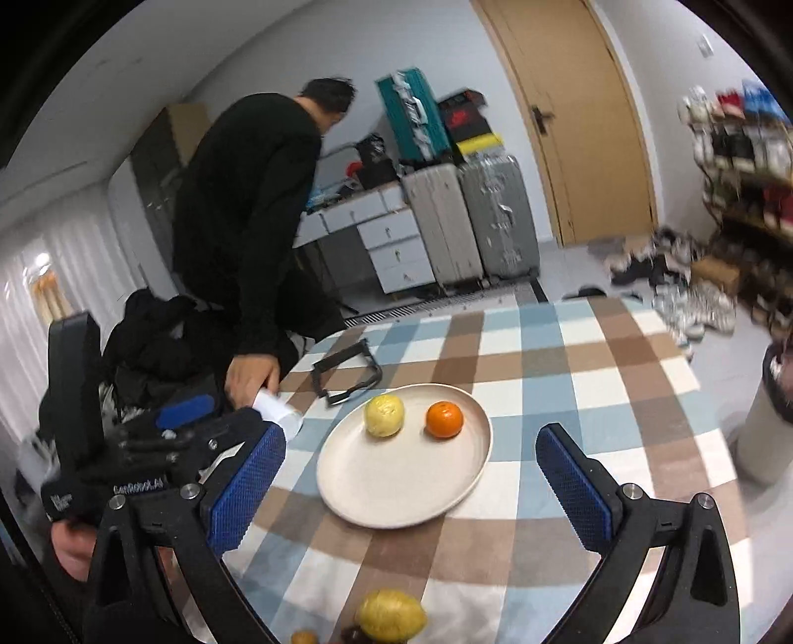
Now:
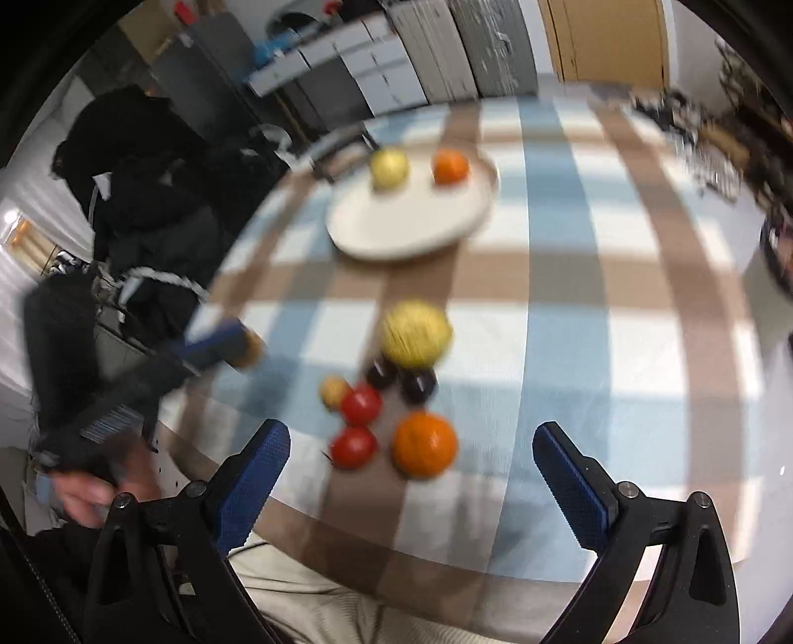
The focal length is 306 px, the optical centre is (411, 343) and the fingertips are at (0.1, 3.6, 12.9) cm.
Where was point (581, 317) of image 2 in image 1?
[561, 594]
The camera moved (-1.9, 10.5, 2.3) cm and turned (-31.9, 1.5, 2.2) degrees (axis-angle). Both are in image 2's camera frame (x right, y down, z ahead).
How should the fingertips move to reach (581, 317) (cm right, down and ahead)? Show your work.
Match in image 1: (561, 594)
Lens distortion: too large to triangulate
Depth by eye ≈ 22.4 cm
Right of the camera ≈ 14.1 cm
Down from the camera ≈ -2.1 cm
Offset = (right, down, depth) - fingertips = (14.1, -2.1, 22.4) - (0.1, 3.6, 12.9) = (14.0, -5.7, 9.5) cm
Between the fingers? no
